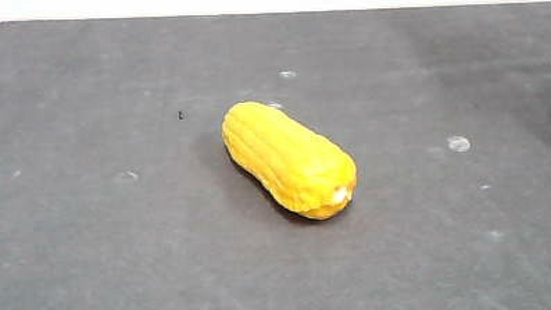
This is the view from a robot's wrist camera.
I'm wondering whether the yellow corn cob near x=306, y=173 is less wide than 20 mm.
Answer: no
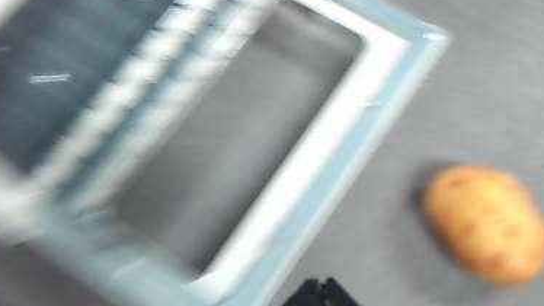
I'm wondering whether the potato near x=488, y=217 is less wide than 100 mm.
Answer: yes
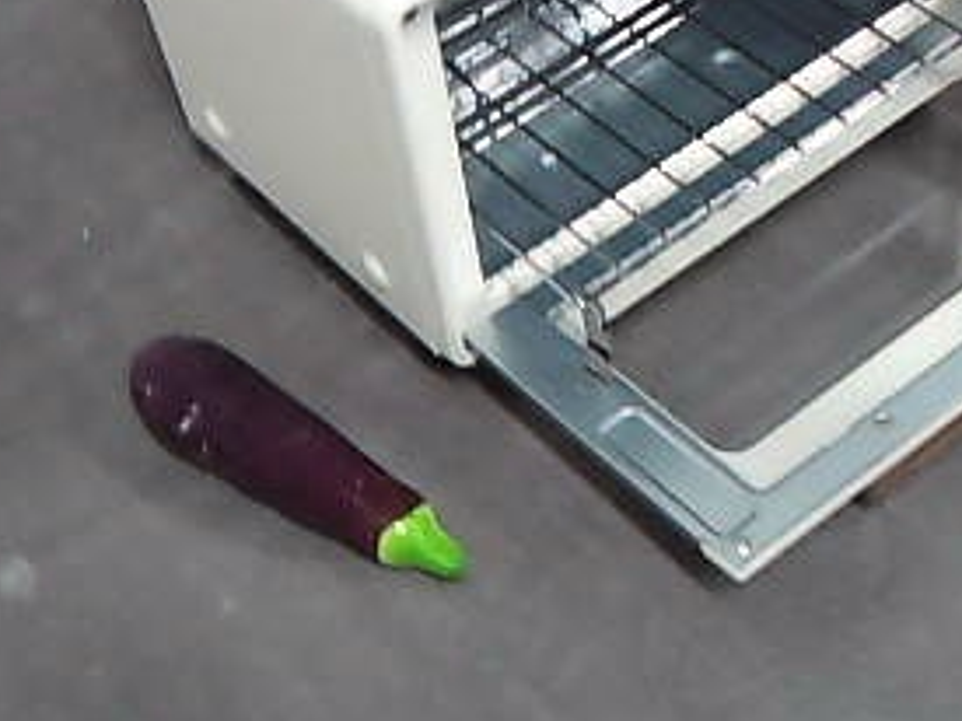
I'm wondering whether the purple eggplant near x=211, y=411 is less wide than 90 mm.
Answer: yes
